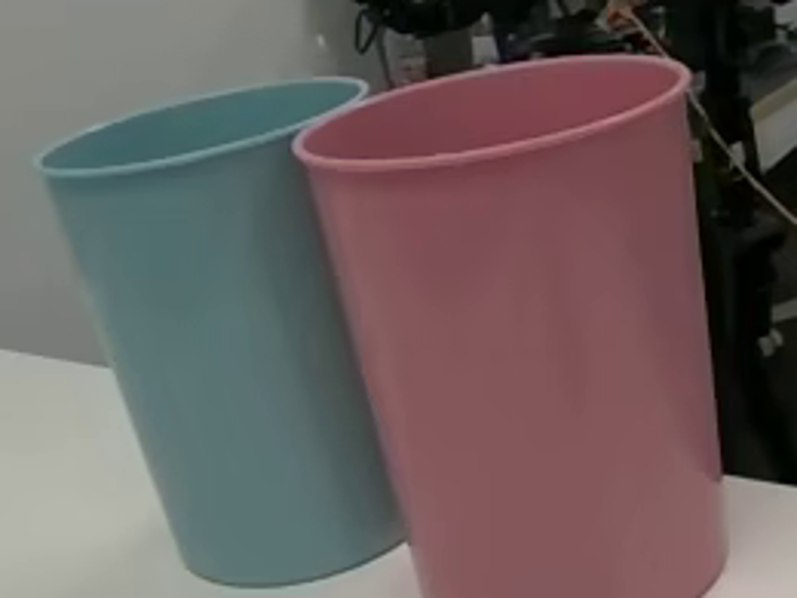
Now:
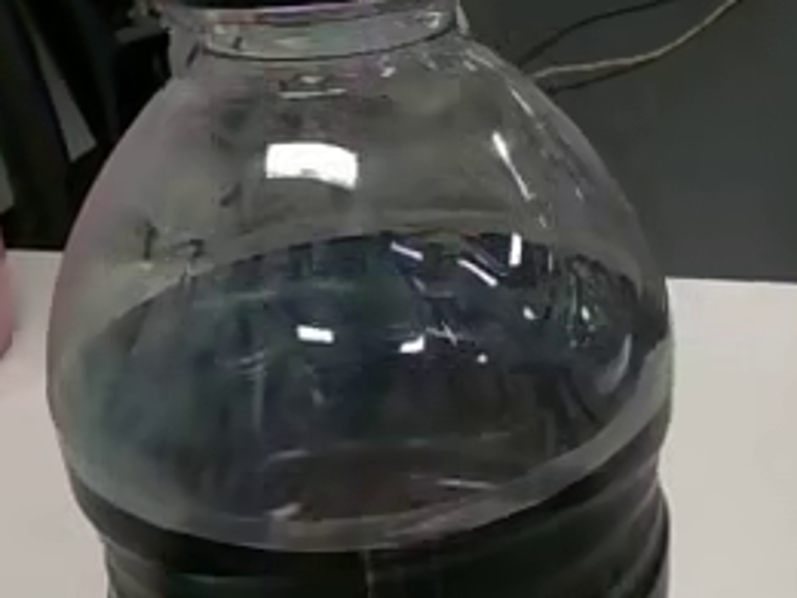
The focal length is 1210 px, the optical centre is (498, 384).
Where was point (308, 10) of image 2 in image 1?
out of view
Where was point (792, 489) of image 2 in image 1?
out of view
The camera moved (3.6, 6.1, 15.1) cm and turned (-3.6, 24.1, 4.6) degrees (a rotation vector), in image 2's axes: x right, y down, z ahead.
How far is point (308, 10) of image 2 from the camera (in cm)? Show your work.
Same point in image 1: out of view, so can't triangulate
Depth by eye ≈ 10.5 cm
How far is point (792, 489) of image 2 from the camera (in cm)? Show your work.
Same point in image 1: out of view, so can't triangulate
Depth by eye ≈ 31.2 cm
